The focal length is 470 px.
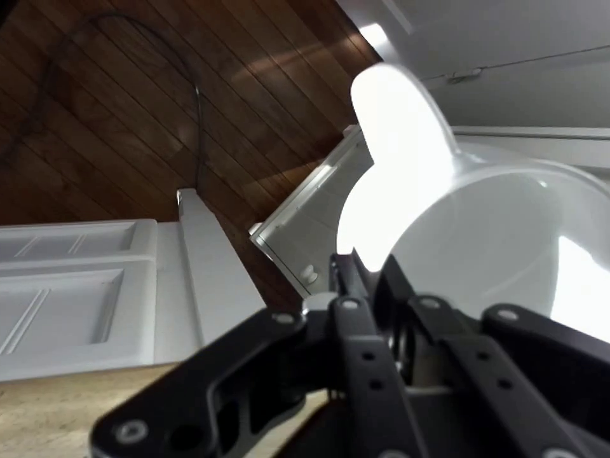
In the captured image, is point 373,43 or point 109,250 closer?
point 109,250

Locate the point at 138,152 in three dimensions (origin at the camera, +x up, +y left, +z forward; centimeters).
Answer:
(17.8, 39.0, 107.5)

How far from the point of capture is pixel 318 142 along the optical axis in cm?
120.3

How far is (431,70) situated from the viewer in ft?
3.465

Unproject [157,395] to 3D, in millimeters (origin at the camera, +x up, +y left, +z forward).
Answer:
(-33, 29, 91)

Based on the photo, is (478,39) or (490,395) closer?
(490,395)

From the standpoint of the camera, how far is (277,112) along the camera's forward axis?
115.9 cm

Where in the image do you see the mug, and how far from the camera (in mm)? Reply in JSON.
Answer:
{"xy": [505, 235], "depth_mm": 214}

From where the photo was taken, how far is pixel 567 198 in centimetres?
18.2

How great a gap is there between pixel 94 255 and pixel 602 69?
74.6 cm

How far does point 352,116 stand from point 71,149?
0.684 meters

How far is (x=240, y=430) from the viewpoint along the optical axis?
10.3 cm

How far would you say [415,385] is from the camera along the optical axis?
124 mm

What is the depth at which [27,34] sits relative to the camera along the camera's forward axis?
0.951m

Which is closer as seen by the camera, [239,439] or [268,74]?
[239,439]

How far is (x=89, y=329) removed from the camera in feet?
1.113

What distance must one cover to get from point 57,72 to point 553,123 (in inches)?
39.46

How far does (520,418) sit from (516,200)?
0.142 metres
